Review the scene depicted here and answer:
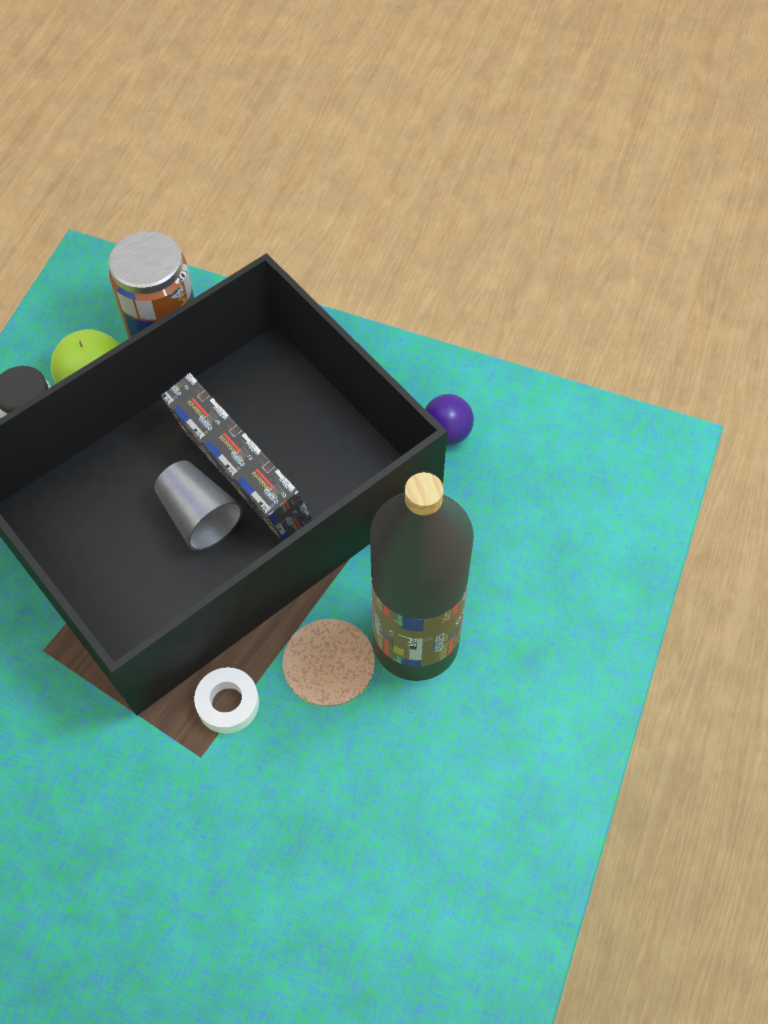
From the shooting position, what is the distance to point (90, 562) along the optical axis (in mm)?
1249

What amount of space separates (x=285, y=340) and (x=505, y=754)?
547 mm

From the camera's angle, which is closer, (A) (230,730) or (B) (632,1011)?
(A) (230,730)

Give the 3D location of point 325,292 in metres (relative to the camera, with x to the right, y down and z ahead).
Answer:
(-0.124, -0.466, 2.519)

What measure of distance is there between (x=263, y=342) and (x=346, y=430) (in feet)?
0.514

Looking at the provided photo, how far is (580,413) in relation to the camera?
134.0 centimetres

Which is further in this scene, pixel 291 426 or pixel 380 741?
pixel 291 426

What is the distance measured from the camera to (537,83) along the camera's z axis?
2816 mm

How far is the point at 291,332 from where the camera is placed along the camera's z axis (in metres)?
1.362

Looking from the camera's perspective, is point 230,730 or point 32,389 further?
point 32,389

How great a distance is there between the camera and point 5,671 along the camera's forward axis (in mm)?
1195

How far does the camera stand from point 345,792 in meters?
1.135

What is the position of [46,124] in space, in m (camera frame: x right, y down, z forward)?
(-0.784, -0.900, 2.757)

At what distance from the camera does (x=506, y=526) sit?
1272 mm

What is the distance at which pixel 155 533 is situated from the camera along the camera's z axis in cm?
126.5

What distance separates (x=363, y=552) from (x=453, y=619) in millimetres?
200

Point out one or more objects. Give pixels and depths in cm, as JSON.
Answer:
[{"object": "ball", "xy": [452, 416], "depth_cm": 127.5}, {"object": "jar", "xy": [148, 279], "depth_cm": 124.2}]

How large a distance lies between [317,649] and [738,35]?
2.328 meters
